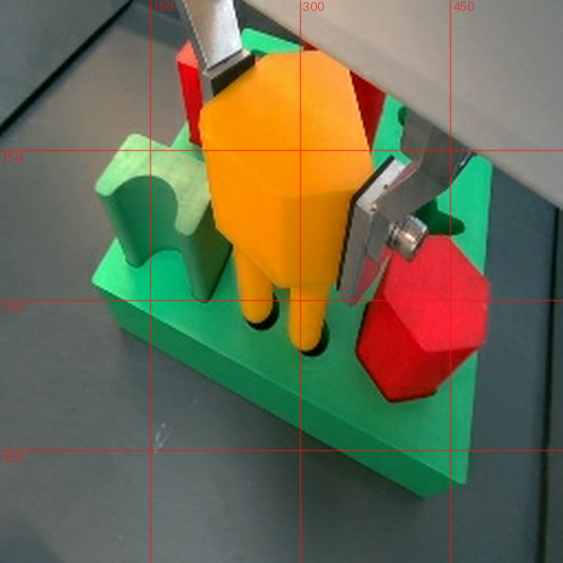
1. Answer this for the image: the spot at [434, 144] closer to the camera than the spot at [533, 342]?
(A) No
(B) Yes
(B) Yes
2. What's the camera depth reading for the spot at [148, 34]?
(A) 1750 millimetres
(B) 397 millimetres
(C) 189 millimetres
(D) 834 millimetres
(B) 397 millimetres
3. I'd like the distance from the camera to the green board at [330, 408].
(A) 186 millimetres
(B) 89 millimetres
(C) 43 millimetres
(A) 186 millimetres
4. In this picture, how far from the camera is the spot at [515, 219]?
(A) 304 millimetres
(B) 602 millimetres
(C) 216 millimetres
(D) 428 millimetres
(A) 304 millimetres
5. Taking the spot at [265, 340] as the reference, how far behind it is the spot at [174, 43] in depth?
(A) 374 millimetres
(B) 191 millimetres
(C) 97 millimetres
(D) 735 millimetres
(B) 191 millimetres
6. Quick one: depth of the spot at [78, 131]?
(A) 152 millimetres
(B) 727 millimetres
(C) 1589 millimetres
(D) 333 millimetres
(D) 333 millimetres
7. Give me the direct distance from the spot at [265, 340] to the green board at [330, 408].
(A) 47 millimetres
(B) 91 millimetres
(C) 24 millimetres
(A) 47 millimetres
